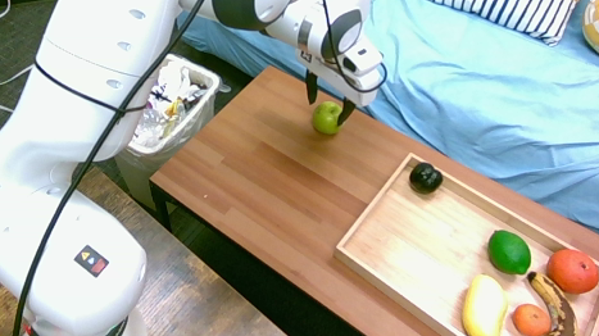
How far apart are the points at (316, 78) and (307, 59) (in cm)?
4.9
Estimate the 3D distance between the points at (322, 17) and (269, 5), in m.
0.38
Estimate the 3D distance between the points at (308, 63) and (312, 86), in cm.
6.1
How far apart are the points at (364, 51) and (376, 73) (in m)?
0.05
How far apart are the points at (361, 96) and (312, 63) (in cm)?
14.0
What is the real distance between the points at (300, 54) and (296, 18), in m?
0.23
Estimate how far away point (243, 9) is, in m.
0.48
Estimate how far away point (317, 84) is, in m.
1.11
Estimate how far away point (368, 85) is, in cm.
96.1
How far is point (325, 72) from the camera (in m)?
1.04
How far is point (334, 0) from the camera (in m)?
0.86
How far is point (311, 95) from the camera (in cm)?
113.1
